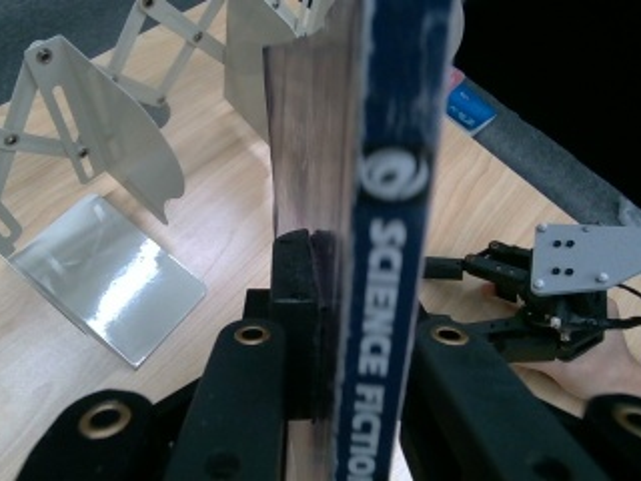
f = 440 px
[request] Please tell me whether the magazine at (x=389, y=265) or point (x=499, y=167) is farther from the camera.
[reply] Point (x=499, y=167) is more distant.
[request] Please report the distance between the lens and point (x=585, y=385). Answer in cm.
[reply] I'd say 34.2 cm.
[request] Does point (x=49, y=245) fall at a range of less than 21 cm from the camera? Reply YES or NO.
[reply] NO
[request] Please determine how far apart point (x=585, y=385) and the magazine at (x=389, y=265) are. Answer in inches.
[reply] Roughly 14.3 in.
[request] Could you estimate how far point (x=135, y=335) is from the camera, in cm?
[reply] Maybe 32.0 cm.
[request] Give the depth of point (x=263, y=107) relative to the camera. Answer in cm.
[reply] Depth: 37.4 cm.
